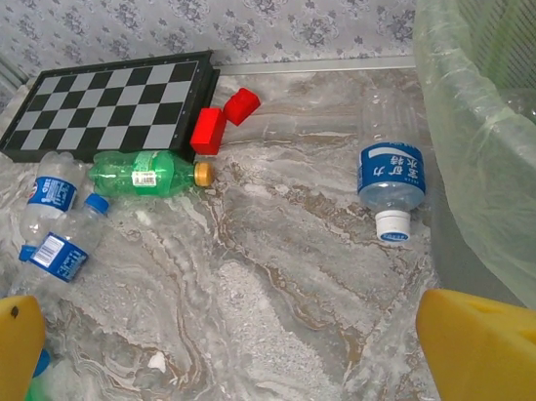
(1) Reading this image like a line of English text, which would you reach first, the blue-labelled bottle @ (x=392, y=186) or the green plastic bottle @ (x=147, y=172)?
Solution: The green plastic bottle.
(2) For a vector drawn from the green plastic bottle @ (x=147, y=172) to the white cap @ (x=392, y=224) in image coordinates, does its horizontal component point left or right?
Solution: Right.
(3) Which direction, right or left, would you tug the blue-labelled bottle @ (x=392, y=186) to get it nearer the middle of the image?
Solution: Left.
